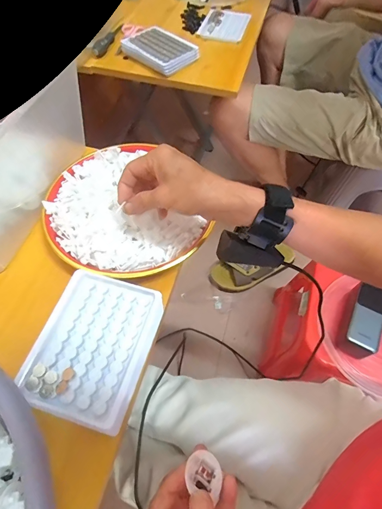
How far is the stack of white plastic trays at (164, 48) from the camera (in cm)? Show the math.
Opposite edges: (130, 36), (189, 65)
Actual size ≈ 13.3 cm
Apparent size = √((189 - 130)² + (65 - 36)²) = 66 px
Focal length ≈ 310 px
Depth = focal length × actual size / apparent size = 310 × 13.3 / 66 = 62.5 cm
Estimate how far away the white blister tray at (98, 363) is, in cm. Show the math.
Opposite edges: (115, 280), (61, 418)
Actual size ≈ 14.4 cm
Apparent size = √((115 - 61)² + (418 - 280)²) = 148 px
Depth = focal length × actual size / apparent size = 310 × 14.4 / 148 = 30.2 cm
